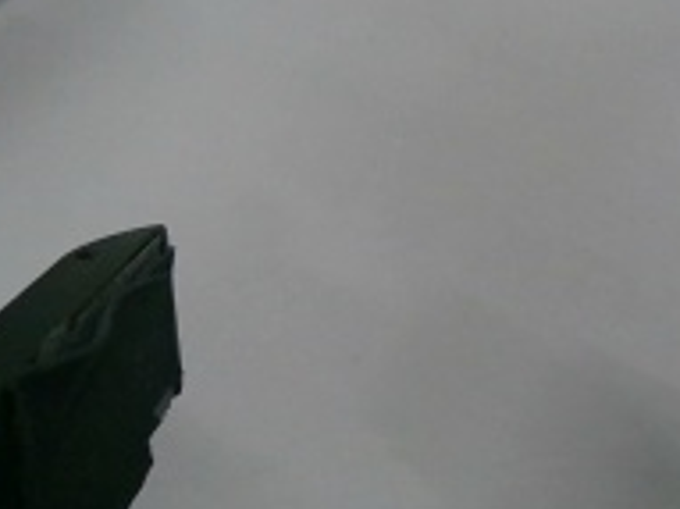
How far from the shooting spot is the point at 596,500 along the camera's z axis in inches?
4.92

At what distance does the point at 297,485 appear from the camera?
134mm

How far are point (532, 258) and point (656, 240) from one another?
2.4cm

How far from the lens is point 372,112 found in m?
0.164

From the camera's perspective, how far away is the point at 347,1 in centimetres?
17.8

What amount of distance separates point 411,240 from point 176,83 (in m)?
0.066

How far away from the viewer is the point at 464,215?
15.0 centimetres

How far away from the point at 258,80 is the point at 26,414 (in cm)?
11.7

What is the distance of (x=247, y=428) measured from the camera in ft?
0.459

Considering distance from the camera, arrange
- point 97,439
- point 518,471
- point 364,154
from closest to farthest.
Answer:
point 97,439, point 518,471, point 364,154

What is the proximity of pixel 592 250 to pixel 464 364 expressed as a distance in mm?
33

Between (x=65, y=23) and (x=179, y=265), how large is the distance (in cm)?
7.3

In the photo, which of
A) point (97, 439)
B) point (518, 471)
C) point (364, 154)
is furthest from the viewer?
point (364, 154)

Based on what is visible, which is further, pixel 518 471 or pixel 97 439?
pixel 518 471

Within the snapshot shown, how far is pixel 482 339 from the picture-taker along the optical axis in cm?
13.9

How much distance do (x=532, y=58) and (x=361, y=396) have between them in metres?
0.081

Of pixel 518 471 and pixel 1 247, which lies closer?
pixel 518 471

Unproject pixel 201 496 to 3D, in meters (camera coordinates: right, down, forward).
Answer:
(-0.023, 0.041, 0.136)

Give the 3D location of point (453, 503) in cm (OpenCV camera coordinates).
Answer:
(1.9, 4.1, 12.9)

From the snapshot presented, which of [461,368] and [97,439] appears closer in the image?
[97,439]

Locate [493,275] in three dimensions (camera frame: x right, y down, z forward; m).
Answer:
(0.029, 0.004, 0.144)

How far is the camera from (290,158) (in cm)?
16.2

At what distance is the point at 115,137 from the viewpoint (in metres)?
0.171
